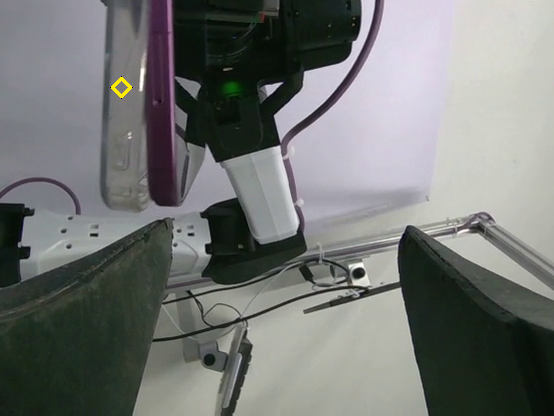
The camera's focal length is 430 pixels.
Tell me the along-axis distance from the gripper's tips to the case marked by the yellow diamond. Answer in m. 0.009
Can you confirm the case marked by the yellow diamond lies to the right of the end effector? No
